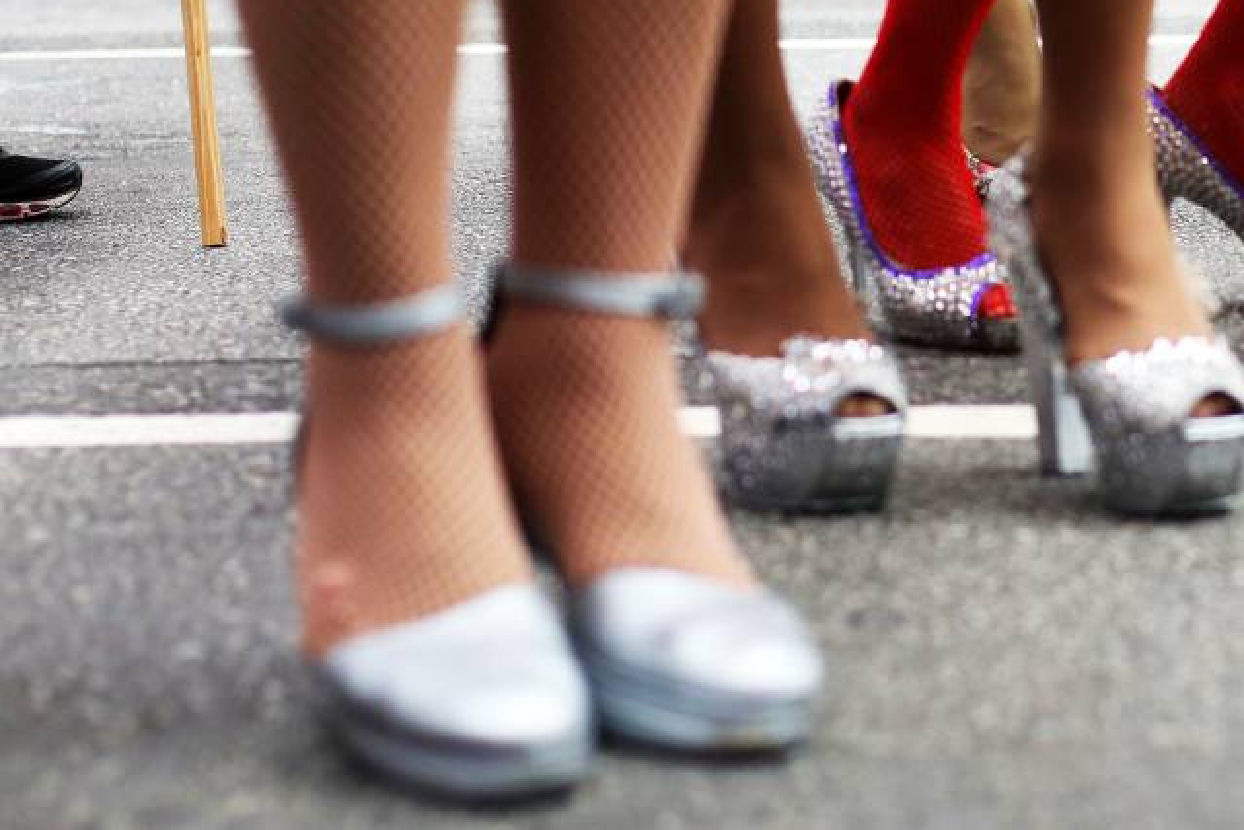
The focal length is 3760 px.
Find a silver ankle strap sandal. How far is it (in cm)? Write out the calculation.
Position in the image: (456, 655)
Edges: (363, 304), (491, 795)
Span in pixels = √((491 - 363)² + (795 - 304)²) = 507 px
Real span ≈ 21.2 cm
Distance = focal length × real span / span in pixels = 3760 × 21.2 / 507 = 157.2 cm
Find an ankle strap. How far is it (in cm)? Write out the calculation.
Position in the image: (606, 291)
Edges: (497, 281), (701, 299)
Span in pixels = √((701 - 497)² + (299 - 281)²) = 205 px
Real span ≈ 9.3 cm
Distance = focal length × real span / span in pixels = 3760 × 9.3 / 205 = 170.6 cm
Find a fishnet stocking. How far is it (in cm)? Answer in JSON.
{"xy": [937, 37], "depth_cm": 228.1}
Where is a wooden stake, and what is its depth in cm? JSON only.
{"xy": [199, 57], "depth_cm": 280.7}
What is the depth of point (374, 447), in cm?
163.6
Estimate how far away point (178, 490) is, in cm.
198.2
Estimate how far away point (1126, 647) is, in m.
1.73
